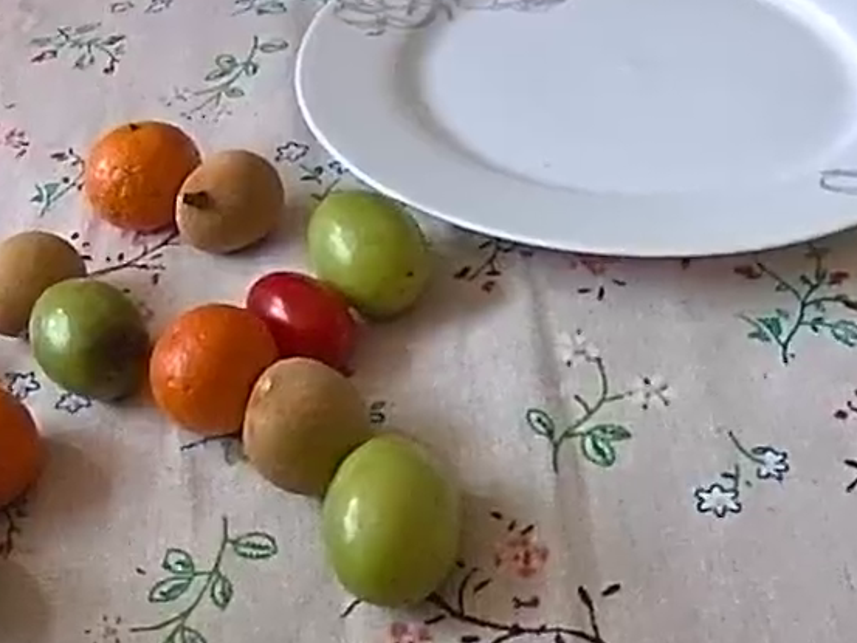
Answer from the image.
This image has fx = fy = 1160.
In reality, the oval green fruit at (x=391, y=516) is 27 millimeters wide.
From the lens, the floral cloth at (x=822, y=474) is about 244 millimeters away.
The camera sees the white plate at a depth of 344 millimeters.
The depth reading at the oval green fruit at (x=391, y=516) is 218 millimeters.
